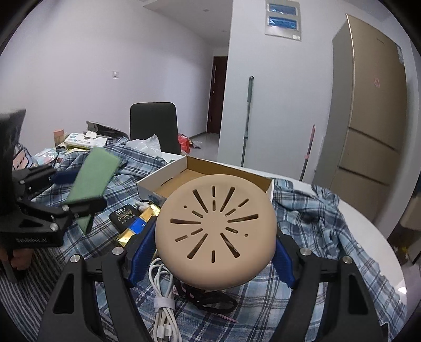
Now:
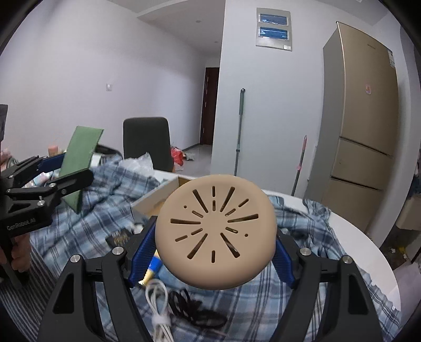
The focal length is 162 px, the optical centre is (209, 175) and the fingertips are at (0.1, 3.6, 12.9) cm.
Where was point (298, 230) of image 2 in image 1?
[309, 213]
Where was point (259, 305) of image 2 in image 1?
[271, 289]
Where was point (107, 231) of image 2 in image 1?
[111, 209]
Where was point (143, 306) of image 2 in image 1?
[145, 288]
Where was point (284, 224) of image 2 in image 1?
[295, 206]
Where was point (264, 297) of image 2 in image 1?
[276, 280]
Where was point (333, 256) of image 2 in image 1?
[345, 239]
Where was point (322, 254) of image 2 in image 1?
[333, 237]
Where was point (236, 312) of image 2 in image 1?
[246, 296]
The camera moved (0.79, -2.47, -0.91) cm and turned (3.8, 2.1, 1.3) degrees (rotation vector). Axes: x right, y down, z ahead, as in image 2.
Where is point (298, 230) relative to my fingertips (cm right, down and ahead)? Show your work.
In image 1: (309, 213)
Lens distortion: too large to triangulate
Depth by eye ≈ 28.6 cm
Right of the camera ≈ 18.5 cm
Down from the camera ≈ 11.5 cm
Offset = (right, down, depth) − fingertips = (18.5, 11.5, 28.6) − (0.1, 3.6, 12.9) = (18.4, 7.9, 15.7) cm
Between the fingers? no
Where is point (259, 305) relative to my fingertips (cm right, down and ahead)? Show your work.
In image 1: (271, 289)
Lens distortion: noticeable, but triangulation still works here
Without the rotation = (271, 289) rotated by (-3.8, -2.1, -1.3) degrees = (270, 303)
Disparity in x = 270 − 259 = 11 px
Pixels from centre = 270 − 209 = 61 px
Depth = (focal length × move right − pixels from centre × move ahead) / disparity = (162 × 0.79 − 61 × (-0.91)) / 11 = (127.98 − (-55.51)) / 11 = 183.49 / 11 = 16.7 cm
Right of the camera ≈ 7.1 cm
Down from the camera ≈ 18.5 cm
Offset = (right, down, depth) − fingertips = (7.1, 18.5, 16.7) − (0.1, 3.6, 12.9) = (7.0, 14.9, 3.8) cm
Between the fingers? no
